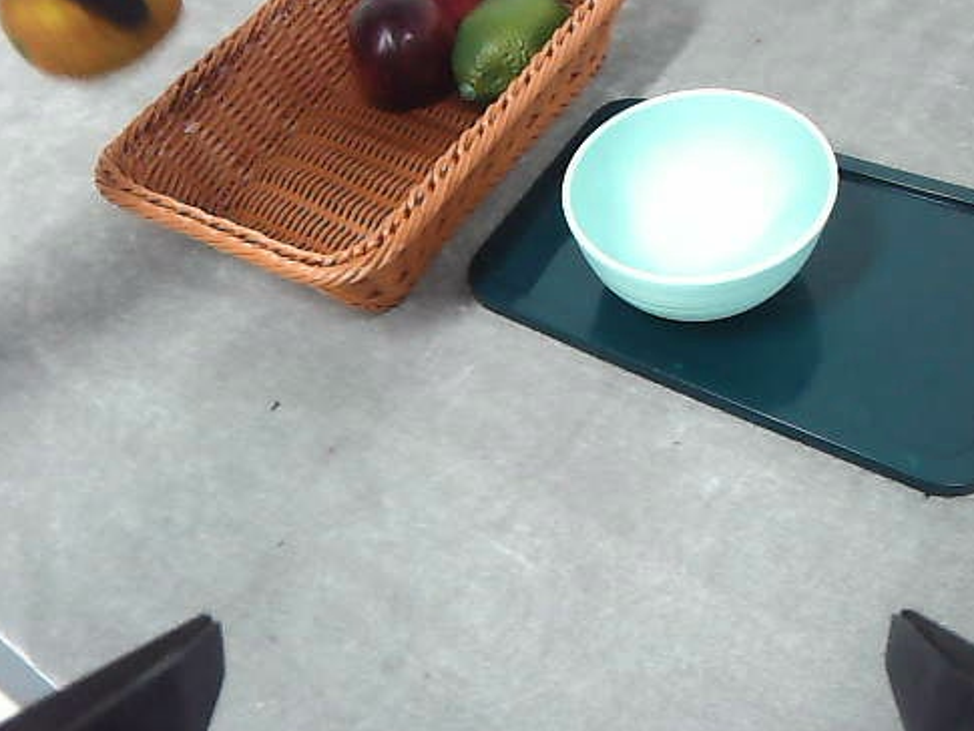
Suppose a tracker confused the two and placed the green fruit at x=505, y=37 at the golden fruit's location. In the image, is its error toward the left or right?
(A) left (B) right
A
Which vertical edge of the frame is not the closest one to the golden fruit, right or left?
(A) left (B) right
B
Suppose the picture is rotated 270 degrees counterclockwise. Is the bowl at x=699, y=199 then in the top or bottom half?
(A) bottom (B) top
A
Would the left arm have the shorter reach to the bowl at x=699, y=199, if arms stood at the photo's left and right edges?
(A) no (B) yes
A
